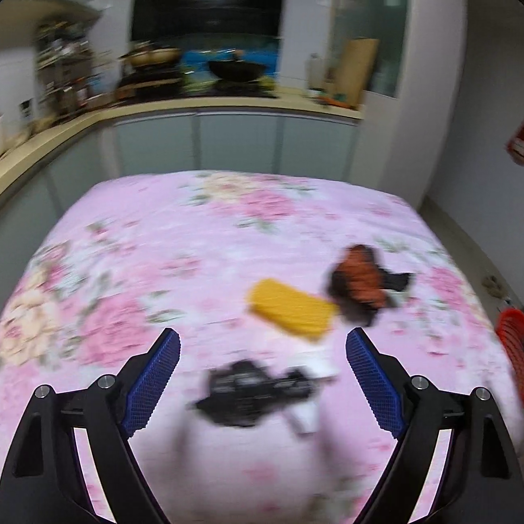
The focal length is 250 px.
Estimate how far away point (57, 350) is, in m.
0.173
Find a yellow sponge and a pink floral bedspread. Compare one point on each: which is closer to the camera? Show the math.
Yellow sponge: pixel (305, 315), depth: about 21.1 cm
Pink floral bedspread: pixel (148, 253), depth: about 27.6 cm
Comparison: 21.1 < 27.6
Closer to the camera: yellow sponge
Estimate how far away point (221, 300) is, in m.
0.243
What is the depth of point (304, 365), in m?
0.178
